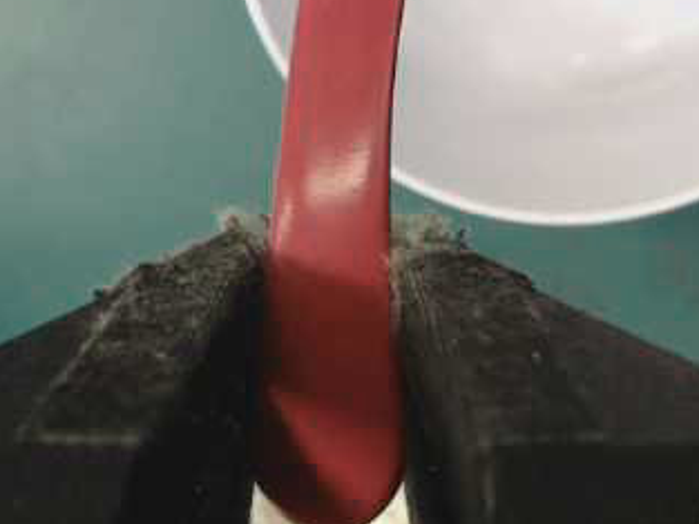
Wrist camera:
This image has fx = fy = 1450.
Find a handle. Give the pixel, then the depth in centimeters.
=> <331, 201>, 15.5 cm
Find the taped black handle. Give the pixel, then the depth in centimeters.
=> Not in the image
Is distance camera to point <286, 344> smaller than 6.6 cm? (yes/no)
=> No
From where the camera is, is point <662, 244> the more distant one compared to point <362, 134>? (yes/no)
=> Yes
